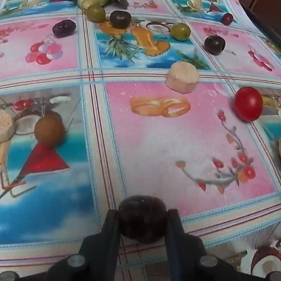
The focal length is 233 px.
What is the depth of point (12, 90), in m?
0.177
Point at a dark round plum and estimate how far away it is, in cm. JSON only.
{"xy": [142, 218], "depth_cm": 10.9}
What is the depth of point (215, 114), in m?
0.204
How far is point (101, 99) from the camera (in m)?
0.187
